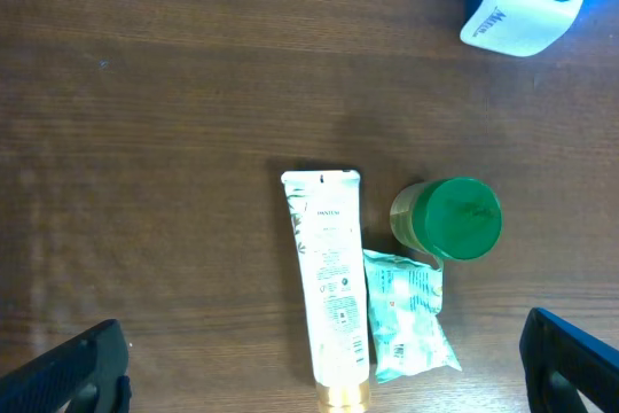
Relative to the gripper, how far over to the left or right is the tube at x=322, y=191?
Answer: Right 7 mm.
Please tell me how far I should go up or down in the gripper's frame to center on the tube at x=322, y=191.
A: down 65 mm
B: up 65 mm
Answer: A
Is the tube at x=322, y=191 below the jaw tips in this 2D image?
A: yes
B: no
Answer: B
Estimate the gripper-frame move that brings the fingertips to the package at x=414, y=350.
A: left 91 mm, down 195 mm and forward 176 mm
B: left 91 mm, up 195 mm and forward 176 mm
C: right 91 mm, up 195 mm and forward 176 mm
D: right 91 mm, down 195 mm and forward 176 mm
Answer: D
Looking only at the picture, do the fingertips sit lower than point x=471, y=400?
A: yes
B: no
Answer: B
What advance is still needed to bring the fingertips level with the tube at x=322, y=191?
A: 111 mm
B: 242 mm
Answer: B
